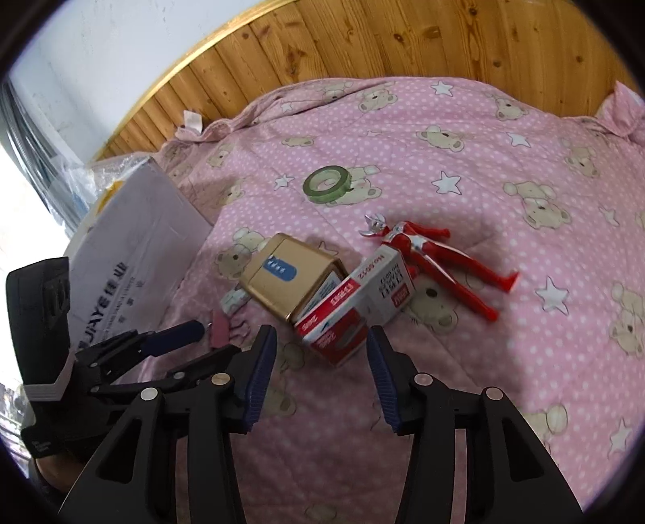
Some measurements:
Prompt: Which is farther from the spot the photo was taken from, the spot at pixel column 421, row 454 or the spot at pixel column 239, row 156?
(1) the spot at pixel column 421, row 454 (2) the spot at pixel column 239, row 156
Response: 2

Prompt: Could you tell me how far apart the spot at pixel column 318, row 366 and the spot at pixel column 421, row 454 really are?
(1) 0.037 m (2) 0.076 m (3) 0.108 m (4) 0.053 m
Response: 3

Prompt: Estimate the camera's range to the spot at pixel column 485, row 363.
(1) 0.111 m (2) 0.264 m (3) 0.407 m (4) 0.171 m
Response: 1

